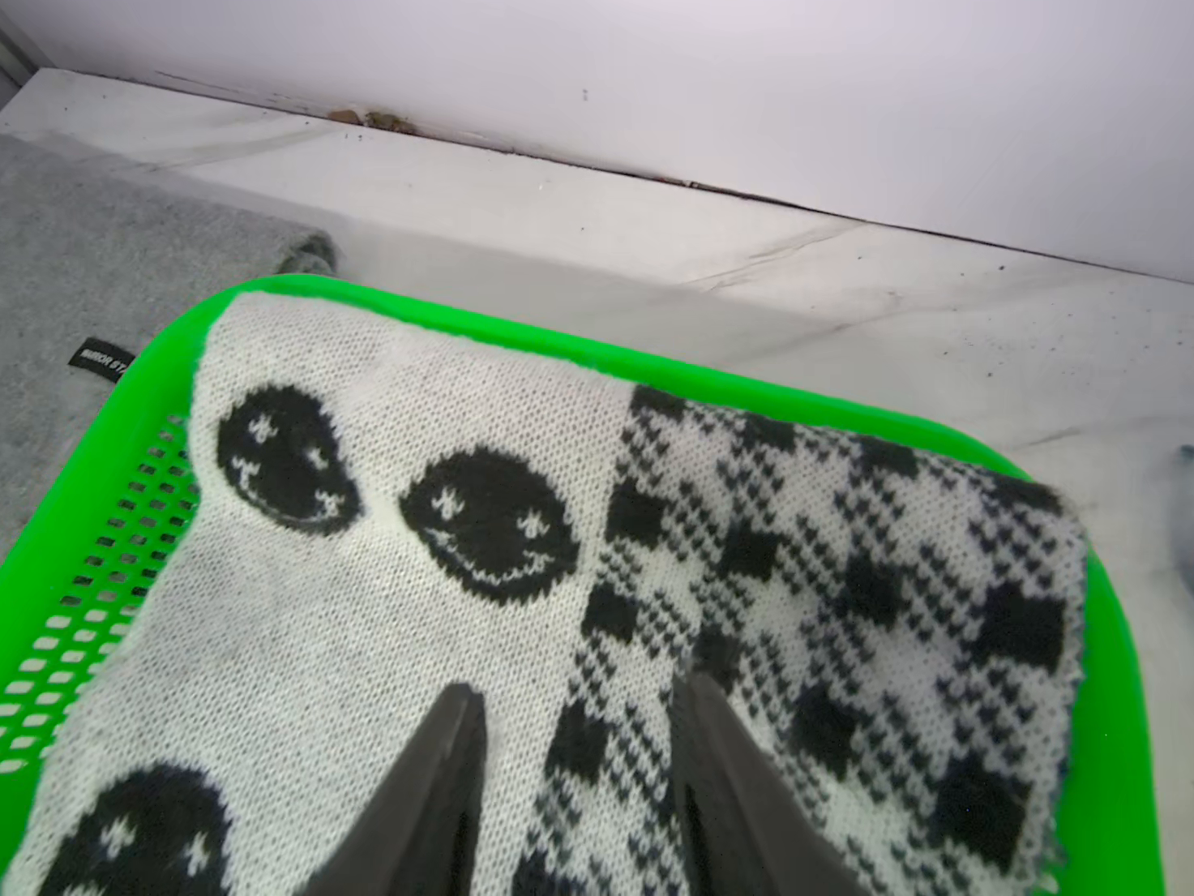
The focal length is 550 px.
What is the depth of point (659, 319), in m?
0.34
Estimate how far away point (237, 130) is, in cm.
42.9
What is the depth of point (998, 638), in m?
0.15
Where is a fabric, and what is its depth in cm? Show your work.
Position in the image: (471, 512)
Endpoints: (150, 593), (1083, 593)
Apparent size = 1083 - 150 = 933 px
Real size ≈ 30.5 cm
Depth = focal length * real size / apparent size = 550 * 30.5 / 933 = 18.0 cm
